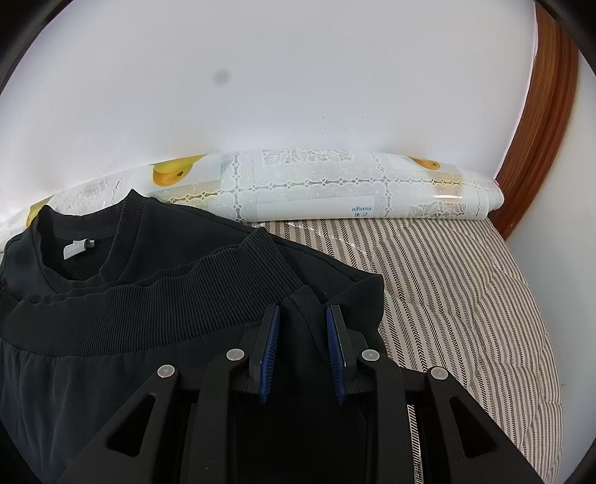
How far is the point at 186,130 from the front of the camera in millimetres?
171

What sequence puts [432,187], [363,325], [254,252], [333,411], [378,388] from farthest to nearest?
[432,187]
[254,252]
[363,325]
[333,411]
[378,388]

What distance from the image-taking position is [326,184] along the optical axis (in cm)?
17.3

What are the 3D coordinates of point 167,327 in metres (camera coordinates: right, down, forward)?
(-0.079, 0.042, 0.113)

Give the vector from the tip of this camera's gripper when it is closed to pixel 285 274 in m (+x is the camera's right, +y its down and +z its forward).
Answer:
(-0.011, -0.025, 0.000)

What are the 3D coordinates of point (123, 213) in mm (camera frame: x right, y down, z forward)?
(-131, -30, 128)

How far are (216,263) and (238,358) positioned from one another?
0.239 feet

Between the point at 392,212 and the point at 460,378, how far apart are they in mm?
144

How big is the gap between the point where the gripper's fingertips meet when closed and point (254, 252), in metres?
0.048

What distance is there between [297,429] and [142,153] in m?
0.260

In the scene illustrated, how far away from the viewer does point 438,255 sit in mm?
173

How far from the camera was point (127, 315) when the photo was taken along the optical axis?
11.2cm

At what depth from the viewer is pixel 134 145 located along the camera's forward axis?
0.165 meters

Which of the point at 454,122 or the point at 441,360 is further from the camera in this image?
the point at 454,122

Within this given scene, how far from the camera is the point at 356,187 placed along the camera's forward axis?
17.4cm

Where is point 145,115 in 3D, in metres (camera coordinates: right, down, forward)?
(-0.146, -0.129, 0.146)

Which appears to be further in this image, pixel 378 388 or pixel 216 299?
pixel 216 299

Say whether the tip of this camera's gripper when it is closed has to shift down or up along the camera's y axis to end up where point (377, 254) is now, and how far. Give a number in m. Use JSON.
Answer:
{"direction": "up", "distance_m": 0.037}

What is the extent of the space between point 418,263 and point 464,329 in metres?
0.065

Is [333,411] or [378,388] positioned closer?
[378,388]

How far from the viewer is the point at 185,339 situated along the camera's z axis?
0.362ft

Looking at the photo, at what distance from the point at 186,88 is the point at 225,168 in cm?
8.8

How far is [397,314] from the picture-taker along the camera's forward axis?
139mm

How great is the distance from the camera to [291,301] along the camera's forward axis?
120mm

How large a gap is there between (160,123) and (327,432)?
0.865 feet

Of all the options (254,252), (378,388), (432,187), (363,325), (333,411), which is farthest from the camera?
(432,187)

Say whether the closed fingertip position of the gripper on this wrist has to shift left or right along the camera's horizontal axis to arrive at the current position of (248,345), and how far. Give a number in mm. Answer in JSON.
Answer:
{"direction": "left", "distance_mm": 22}
